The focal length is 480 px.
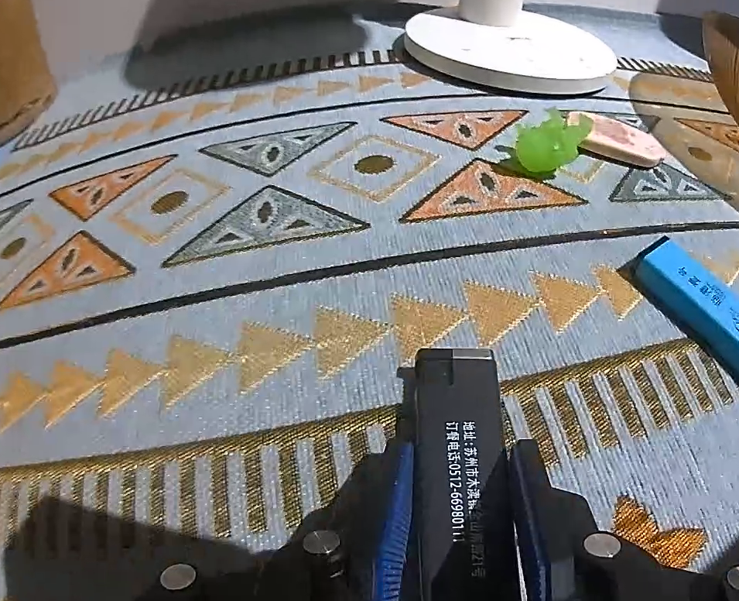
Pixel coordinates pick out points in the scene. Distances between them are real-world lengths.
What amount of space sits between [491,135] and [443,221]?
0.252ft

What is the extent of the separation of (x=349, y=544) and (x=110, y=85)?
0.391 meters

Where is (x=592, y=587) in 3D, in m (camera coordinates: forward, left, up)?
(0.061, -0.035, -0.047)

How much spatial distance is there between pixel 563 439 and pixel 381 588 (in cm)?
7.9

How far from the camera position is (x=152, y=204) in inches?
8.21

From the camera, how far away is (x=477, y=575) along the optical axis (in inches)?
3.80

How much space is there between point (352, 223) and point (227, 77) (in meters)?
0.190

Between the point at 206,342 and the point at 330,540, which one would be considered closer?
the point at 330,540

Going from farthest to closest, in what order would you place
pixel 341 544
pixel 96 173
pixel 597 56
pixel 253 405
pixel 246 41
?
pixel 246 41 → pixel 597 56 → pixel 96 173 → pixel 253 405 → pixel 341 544

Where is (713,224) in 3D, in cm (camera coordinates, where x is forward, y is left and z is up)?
(18.7, -16.5, 4.1)

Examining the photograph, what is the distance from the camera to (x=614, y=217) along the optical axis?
189 millimetres

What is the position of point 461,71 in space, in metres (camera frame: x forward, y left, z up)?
(0.264, -0.051, 0.141)

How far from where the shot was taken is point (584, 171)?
0.694 ft

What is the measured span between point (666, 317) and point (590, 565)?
12.2cm

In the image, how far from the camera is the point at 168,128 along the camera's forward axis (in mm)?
256

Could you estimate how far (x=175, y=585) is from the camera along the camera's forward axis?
68mm

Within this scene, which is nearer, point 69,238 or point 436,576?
point 436,576

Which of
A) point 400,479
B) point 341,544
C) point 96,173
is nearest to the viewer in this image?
point 341,544

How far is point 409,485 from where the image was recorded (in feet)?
0.345

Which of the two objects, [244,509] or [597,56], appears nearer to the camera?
[244,509]

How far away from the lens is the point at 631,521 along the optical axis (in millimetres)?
107

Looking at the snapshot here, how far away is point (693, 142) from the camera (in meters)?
0.238

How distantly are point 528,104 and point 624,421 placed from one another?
202 mm
